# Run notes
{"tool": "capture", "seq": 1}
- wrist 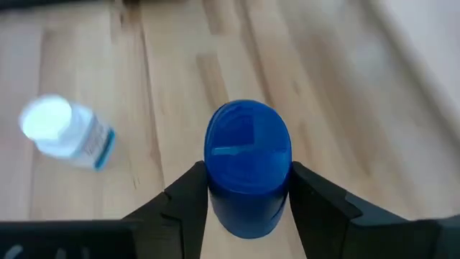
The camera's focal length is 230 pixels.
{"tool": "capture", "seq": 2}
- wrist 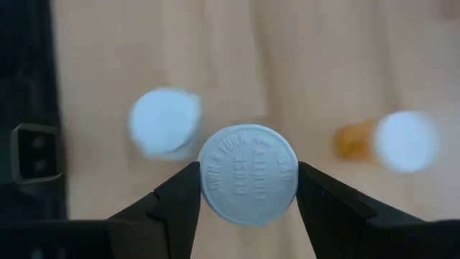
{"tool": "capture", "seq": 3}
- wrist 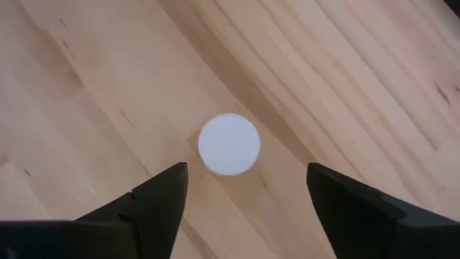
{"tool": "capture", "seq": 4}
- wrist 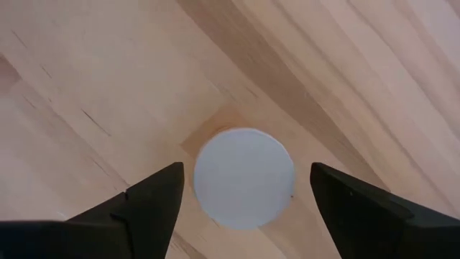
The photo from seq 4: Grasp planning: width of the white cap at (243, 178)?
The real-world width of the white cap at (243, 178) is close to 4.4 centimeters.
